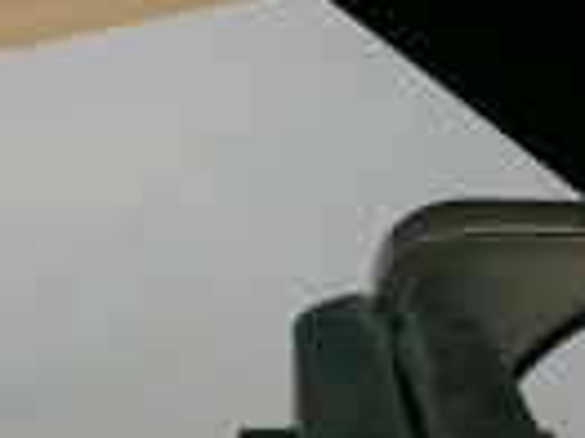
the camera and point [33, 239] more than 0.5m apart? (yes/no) No
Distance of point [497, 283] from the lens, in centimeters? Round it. 12cm
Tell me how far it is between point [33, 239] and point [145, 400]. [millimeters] 78mm
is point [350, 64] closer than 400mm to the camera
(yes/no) No
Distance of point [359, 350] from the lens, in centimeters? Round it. 10cm
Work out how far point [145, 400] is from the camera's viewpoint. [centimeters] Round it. 30cm
